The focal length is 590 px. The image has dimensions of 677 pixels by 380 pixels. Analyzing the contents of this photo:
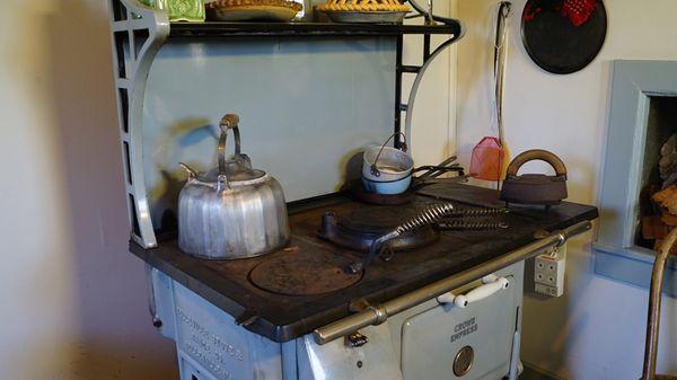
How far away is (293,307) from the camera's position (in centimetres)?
92

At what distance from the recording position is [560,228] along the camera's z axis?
1344 millimetres

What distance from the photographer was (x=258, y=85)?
4.54 ft

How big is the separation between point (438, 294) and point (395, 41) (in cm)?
84

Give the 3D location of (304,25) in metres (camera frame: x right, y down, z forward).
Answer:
(-0.07, -0.33, 1.20)

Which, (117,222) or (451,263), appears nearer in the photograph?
(451,263)

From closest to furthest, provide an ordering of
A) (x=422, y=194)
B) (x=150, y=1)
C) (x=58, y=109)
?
(x=150, y=1) < (x=58, y=109) < (x=422, y=194)

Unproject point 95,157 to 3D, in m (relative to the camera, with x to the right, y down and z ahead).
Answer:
(-0.57, -0.08, 1.39)

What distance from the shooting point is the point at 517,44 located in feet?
5.82

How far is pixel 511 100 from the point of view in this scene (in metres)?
1.83

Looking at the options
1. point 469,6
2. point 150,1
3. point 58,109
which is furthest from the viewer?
point 469,6

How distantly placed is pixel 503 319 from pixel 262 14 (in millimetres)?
833

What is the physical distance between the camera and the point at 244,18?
1.17m

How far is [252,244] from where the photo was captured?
3.73 feet

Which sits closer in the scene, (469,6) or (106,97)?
(106,97)

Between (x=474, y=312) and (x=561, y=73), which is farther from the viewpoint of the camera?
(x=561, y=73)

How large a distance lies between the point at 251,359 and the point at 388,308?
24 centimetres

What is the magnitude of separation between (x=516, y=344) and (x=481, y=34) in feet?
3.24

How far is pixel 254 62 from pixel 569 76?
899 millimetres

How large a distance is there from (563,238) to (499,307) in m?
0.21

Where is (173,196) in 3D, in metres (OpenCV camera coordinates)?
(-0.36, 0.01, 1.30)

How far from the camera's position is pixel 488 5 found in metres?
1.83

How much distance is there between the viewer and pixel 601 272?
5.50 feet
